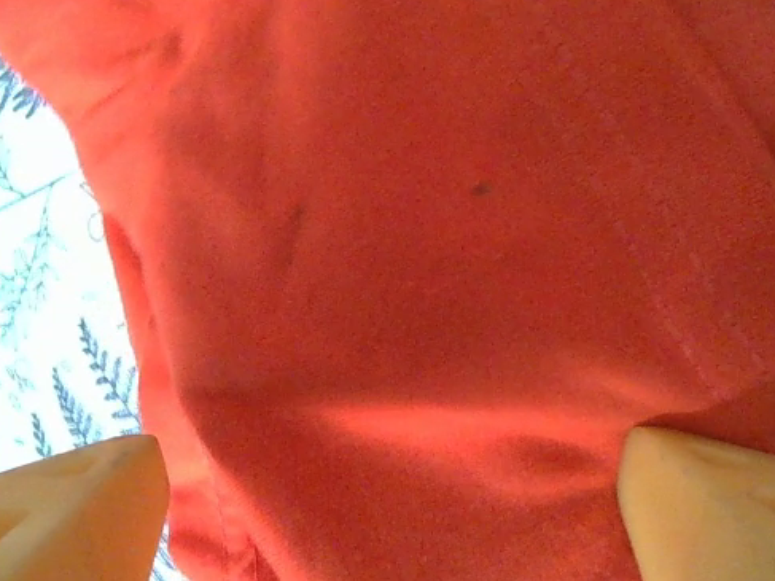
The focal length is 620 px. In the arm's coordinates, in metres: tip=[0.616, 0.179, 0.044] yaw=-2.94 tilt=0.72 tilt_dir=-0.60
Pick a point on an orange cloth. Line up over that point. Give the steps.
Orange cloth: pixel (479, 161)
Where the gripper would land: (424, 445)
Error right in the picture ≈ 0.010 m
Error up in the picture ≈ 0.045 m
Picture right, in the arm's axes = (cos(yaw), sin(yaw)) = (cos(-2.94), sin(-2.94)) = (-0.980, -0.200)
Picture up, in the arm's axes = (-sin(yaw), cos(yaw)) = (0.200, -0.980)
Move = error right × picture right + error up × picture up = 0.010 × (-0.980, -0.200) + 0.045 × (0.200, -0.980) = (-0.001, -0.046) m
Target = tip + move = (0.616, 0.179) + (-0.001, -0.046) = (0.615, 0.133) m
Length of the move = √((-0.001)² + (-0.046)²) = 0.046 m
Lined up before the move (within 0.02 m)? 0.046 ≥ 0.02, so no
